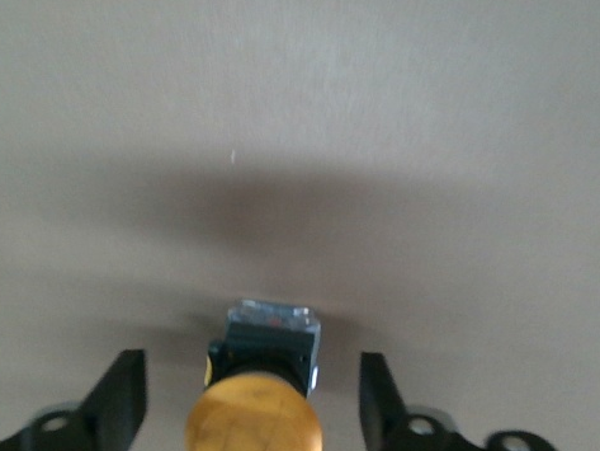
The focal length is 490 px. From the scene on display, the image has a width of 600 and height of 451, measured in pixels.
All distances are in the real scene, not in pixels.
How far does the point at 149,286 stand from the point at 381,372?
0.113 meters

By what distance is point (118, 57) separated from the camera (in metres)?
0.193

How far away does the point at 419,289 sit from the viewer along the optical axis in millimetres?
210

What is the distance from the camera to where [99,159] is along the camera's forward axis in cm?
20.0

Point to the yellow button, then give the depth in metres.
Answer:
(256, 440), 0.135 metres

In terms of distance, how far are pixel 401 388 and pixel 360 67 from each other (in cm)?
13.7

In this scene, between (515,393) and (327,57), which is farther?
(515,393)

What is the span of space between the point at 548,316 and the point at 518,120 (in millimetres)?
85

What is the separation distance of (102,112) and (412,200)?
133mm

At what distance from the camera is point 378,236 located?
0.676ft

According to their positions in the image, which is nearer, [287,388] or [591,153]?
[287,388]

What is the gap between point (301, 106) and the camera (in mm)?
196

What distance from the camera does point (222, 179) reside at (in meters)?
0.202

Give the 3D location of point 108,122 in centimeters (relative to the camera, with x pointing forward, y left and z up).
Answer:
(19.8, 7.9, 4.2)

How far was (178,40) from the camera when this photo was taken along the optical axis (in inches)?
7.55

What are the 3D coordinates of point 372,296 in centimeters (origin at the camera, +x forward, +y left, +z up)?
(21.1, -3.0, -3.0)

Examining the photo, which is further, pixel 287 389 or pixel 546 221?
pixel 546 221

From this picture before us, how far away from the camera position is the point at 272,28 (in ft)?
0.627
